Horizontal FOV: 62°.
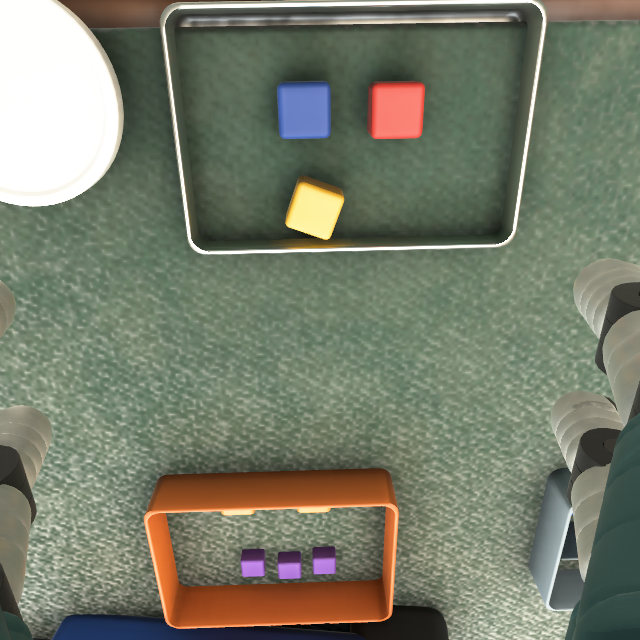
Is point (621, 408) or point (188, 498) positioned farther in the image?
point (188, 498)

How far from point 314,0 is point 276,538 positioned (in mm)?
357

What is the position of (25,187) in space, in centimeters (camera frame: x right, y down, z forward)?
(-14.1, -6.3, 25.5)

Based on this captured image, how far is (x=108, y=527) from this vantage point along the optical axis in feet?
1.320

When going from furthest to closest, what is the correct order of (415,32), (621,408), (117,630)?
1. (117,630)
2. (415,32)
3. (621,408)

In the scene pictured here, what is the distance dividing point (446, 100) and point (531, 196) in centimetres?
7.3

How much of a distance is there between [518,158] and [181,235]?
0.618 feet

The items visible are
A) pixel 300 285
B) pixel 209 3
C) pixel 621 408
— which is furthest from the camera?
pixel 300 285

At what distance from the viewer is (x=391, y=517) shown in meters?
0.372

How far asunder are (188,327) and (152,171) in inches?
3.74

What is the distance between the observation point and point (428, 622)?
431mm

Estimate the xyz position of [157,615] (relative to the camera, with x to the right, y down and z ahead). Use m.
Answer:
(-0.136, 0.247, 0.447)

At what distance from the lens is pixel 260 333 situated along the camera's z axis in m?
0.335

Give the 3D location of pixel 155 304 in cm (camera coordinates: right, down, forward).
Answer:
(-10.0, -0.9, 32.4)

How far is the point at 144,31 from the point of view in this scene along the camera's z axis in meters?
0.261

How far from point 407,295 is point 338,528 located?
0.197 meters

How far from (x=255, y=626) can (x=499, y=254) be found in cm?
34.8

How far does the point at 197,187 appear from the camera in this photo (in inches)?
11.58

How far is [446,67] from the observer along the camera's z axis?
27.1 centimetres

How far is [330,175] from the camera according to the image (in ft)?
0.963

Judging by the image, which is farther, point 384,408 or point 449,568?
point 449,568

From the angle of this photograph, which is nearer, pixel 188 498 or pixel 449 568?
pixel 188 498

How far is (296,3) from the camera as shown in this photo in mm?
243
